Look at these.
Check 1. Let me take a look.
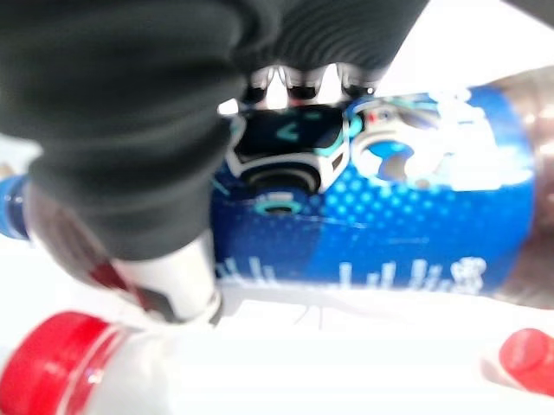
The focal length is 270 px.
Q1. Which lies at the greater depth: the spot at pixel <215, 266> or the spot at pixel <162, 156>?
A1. It's the spot at pixel <215, 266>.

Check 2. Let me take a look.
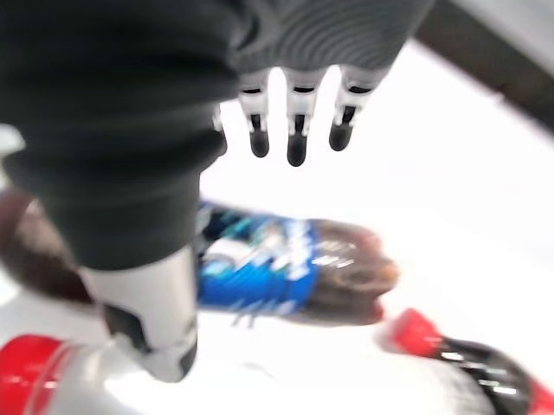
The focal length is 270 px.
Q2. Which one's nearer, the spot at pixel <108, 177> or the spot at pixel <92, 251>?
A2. The spot at pixel <108, 177> is in front.

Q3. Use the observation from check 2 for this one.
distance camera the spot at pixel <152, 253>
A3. Close to 3.0 in.

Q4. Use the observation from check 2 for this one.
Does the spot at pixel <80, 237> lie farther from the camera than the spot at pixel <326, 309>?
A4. No

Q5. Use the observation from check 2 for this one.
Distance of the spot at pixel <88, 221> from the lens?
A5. It's 3.1 in away.

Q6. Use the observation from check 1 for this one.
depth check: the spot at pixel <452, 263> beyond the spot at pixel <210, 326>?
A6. No

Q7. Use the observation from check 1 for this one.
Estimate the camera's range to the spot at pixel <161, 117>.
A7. About 2.1 in.

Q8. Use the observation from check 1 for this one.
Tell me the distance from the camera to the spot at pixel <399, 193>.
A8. The camera is 3.6 in from the spot at pixel <399, 193>.

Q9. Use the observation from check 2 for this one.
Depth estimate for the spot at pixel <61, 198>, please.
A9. Its depth is about 3.0 in.

